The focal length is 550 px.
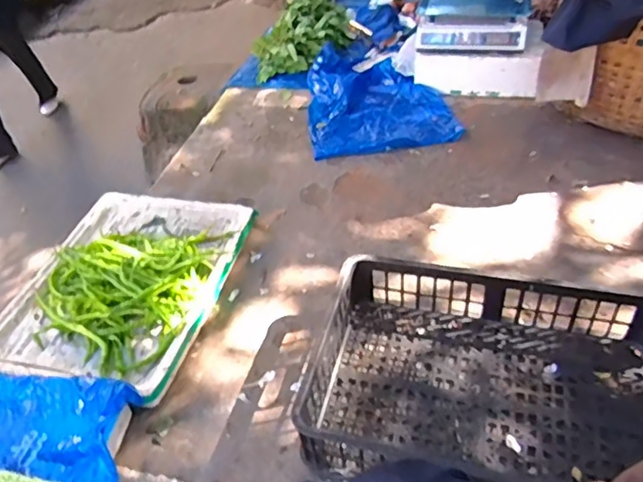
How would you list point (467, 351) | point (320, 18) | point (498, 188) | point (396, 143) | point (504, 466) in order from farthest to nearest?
point (320, 18) → point (396, 143) → point (498, 188) → point (467, 351) → point (504, 466)

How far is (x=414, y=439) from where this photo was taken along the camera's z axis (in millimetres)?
950

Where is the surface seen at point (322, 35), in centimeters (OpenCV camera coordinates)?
(0.2, -77.5, 210.1)

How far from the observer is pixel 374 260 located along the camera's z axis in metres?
1.096

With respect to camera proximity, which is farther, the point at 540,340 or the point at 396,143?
the point at 396,143

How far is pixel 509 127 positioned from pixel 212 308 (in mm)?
1089

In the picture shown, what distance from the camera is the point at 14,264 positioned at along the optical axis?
2.295 metres

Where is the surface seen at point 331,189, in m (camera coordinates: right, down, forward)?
(0.025, -0.141, 1.523)

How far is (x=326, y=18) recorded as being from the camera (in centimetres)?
220.3

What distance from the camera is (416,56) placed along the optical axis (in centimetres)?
181.0

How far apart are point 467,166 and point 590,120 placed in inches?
15.20

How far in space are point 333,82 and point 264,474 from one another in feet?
4.524

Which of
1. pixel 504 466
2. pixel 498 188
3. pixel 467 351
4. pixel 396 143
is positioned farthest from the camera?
pixel 396 143

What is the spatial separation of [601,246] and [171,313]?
3.236ft

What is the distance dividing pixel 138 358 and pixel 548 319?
82.3 centimetres

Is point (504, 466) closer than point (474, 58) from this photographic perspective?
Yes

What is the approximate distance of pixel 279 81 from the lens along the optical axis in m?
2.051

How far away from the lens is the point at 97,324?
1098mm

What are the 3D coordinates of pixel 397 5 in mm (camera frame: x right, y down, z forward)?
(332, -1036, 2458)

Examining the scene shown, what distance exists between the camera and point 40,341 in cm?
113.5

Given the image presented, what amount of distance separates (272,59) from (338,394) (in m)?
1.410

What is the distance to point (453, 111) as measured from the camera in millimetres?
1786

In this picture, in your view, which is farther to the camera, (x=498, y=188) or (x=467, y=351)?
(x=498, y=188)
